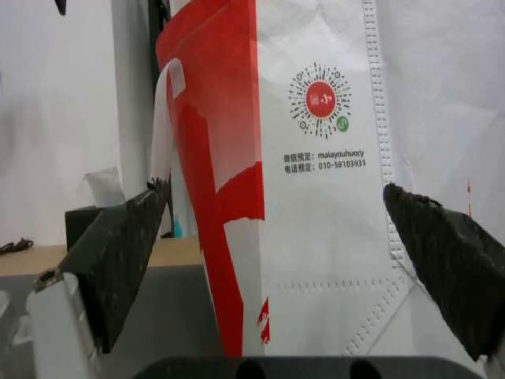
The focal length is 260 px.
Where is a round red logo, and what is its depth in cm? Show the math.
Location: (320, 98)
Edge pixels: (305, 99), (335, 99)
Span in pixels = 335 − 305 = 30 px
True span ≈ 2.3 cm
Depth = focal length × true span / span in pixels = 260 × 2.3 / 30 = 19.9 cm
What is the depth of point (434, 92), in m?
0.195
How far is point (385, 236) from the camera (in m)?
0.188
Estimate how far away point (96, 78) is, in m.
0.842
